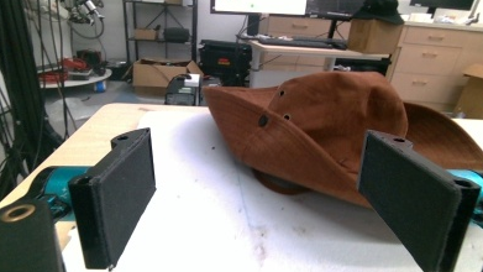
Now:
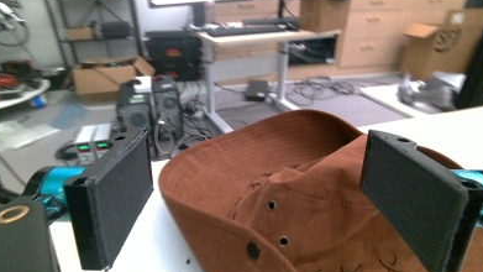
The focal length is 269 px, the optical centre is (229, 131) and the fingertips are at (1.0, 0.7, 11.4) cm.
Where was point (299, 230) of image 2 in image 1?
[300, 112]
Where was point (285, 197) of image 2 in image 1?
[293, 87]
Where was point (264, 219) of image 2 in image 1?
[276, 102]
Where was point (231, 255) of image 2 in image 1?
[247, 126]
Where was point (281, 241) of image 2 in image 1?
[285, 117]
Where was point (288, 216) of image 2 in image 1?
[292, 101]
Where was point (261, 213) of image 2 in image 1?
[274, 98]
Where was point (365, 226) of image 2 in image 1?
[349, 116]
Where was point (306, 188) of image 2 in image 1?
[309, 82]
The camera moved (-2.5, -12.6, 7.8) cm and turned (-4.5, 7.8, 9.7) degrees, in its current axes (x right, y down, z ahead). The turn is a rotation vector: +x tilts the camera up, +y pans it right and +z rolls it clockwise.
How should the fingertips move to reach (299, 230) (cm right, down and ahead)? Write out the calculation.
Same point in image 1: (300, 112)
Lens distortion: small
With the camera's turn undone = (300, 112) rotated by (4.5, -7.8, -9.7) degrees = (257, 83)
Disparity in y = 83 − 230 = -147 px
Pixels from centre = 83 − 131 = -48 px
Depth = (focal length × move down − pixels from centre × move ahead) ÷ disparity = (269 × (-12.6) − (-48) × 7.8) ÷ (-147) = (-3389.4 − (-374.4)) ÷ (-147) = -3015 ÷ (-147) = 20.5 cm
Right of the camera = (x − centre x) × depth ÷ focal length = (299 − 229) × 20.5 ÷ 269 = 5.3 cm
Down from the camera = (y − centre y) × depth ÷ focal length = (230 − 131) × 20.5 ÷ 269 = 7.5 cm
From the fingertips = (right, down, depth) − fingertips = (5.3, 7.5, 20.5) − (1.0, 0.7, 11.4) = (4.3, 6.8, 9.1) cm
Between the fingers? no
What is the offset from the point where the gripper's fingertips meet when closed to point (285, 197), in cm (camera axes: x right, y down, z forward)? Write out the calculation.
Same point in image 1: (293, 87)
Lens distortion: small
With the camera's turn undone = (293, 87) rotated by (4.5, -7.8, -9.7) degrees = (246, 59)
Disparity in y = 59 − 197 = -138 px
Pixels from centre = 59 − 131 = -72 px
Depth = (focal length × move down − pixels from centre × move ahead) ÷ disparity = (269 × (-12.6) − (-72) × 7.8) ÷ (-138) = (-3389.4 − (-561.6)) ÷ (-138) = -2827.8 ÷ (-138) = 20.5 cm
Right of the camera = (x − centre x) × depth ÷ focal length = (285 − 229) × 20.5 ÷ 269 = 4.3 cm
Down from the camera = (y − centre y) × depth ÷ focal length = (197 − 131) × 20.5 ÷ 269 = 5.0 cm
From the fingertips = (right, down, depth) − fingertips = (4.3, 5.0, 20.5) − (1.0, 0.7, 11.4) = (3.3, 4.3, 9.1) cm
Between the fingers? no
